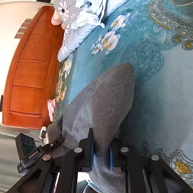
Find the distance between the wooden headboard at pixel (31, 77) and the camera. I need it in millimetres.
885 millimetres
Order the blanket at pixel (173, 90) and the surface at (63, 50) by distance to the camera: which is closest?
the blanket at pixel (173, 90)
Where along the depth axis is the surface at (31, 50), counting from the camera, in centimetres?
88.7 centimetres
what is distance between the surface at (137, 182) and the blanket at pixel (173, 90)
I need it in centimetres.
13.1 centimetres
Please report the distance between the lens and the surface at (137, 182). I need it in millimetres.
39 millimetres
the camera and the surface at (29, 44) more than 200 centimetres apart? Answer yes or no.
no
